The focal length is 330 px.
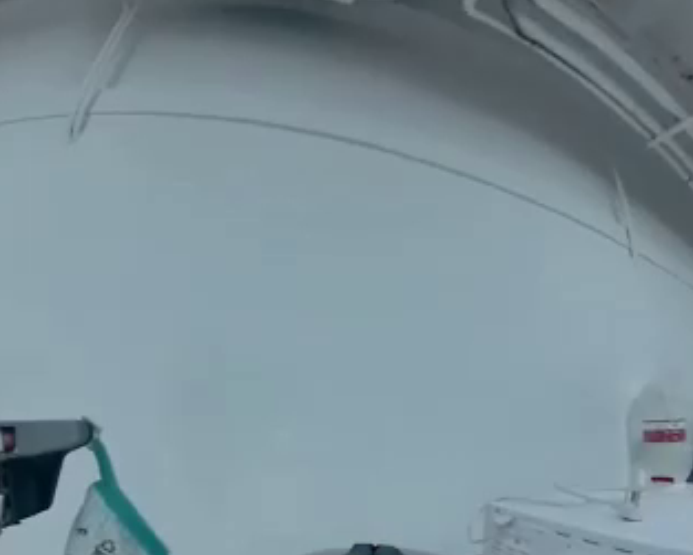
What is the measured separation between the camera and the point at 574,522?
288mm

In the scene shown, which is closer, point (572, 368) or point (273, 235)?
point (273, 235)

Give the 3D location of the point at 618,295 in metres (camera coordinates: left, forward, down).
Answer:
(-1.384, 1.439, 0.004)

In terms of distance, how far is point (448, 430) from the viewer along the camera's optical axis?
0.90 meters

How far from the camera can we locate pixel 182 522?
0.62 meters

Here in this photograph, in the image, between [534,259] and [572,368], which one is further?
[534,259]

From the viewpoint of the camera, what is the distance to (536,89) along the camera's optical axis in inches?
78.93

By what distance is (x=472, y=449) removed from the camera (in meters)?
0.90

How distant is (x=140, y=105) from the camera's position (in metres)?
1.12

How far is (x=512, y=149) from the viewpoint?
1.58m

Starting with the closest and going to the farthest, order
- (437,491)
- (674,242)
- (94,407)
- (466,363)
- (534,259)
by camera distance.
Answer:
(94,407) < (437,491) < (466,363) < (534,259) < (674,242)

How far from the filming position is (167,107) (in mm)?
1137

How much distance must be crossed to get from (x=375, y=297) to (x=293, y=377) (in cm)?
34.8

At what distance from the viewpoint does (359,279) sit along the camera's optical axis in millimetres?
1035

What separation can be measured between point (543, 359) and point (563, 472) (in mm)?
447

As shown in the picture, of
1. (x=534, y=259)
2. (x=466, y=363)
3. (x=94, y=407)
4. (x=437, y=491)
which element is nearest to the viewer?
(x=94, y=407)

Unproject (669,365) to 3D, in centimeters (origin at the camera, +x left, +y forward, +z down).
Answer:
(-188.1, 141.5, 37.4)

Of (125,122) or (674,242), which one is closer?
(125,122)

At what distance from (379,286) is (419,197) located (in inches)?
16.28

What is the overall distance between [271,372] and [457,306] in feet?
2.11

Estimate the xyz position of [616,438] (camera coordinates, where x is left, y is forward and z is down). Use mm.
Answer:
(-1209, 1090, 637)

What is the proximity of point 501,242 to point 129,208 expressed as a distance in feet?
4.22

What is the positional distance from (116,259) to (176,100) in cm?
64.6
